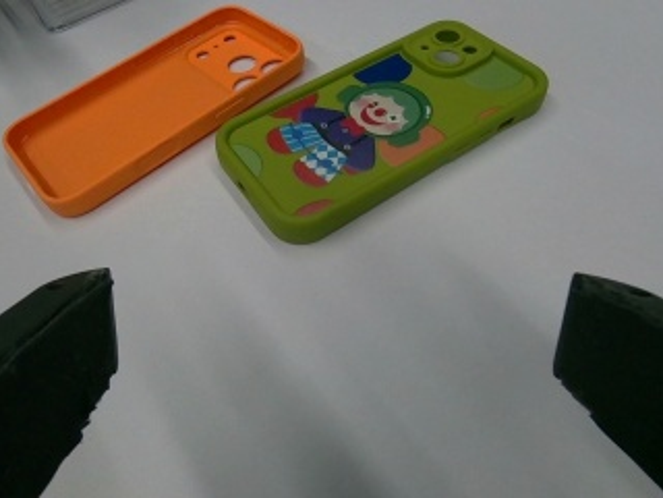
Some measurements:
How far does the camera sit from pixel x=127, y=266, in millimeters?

Its depth is about 181 millimeters.

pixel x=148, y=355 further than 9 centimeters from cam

Yes

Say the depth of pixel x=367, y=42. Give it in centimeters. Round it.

Maybe 26 centimeters.

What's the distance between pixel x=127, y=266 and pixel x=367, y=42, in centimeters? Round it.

Somewhere around 18 centimeters.

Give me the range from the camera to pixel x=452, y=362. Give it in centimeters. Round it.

I'd say 16 centimeters.

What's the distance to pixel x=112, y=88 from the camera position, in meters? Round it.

It's roughly 0.24 meters from the lens.

